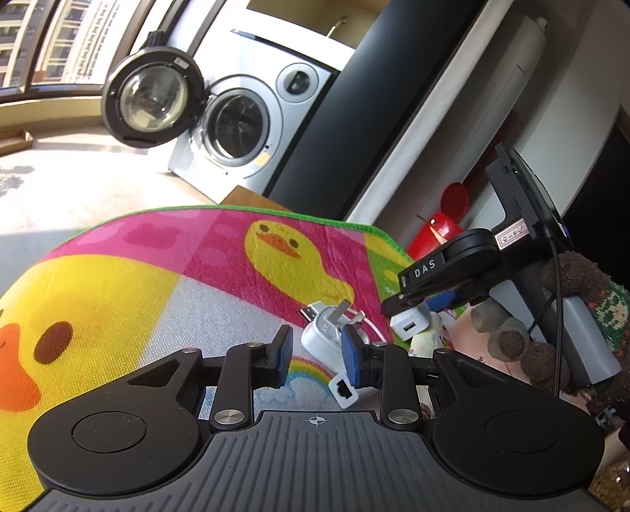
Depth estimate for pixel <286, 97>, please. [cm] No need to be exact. About 111 cm
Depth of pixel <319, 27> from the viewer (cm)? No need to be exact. About 141 cm
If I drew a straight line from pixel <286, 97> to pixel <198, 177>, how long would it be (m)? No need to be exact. About 0.60 m
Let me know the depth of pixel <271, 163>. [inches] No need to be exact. About 49 in
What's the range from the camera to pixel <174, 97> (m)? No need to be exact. About 1.16 m
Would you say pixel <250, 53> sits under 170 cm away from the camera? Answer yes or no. Yes
